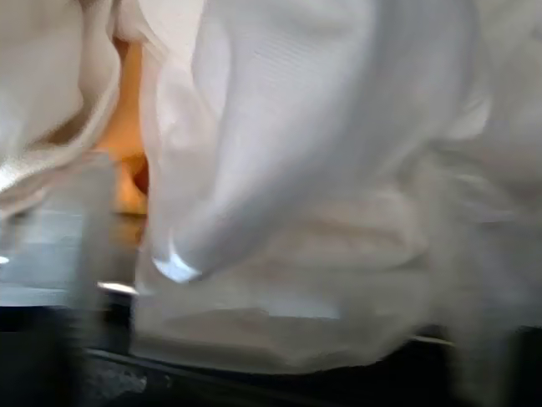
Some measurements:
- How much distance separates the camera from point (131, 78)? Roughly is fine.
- 125 millimeters
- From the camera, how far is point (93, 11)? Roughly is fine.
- 112 millimeters
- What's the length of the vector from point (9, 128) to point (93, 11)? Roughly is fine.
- 33 millimeters
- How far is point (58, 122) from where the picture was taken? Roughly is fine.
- 107 millimeters
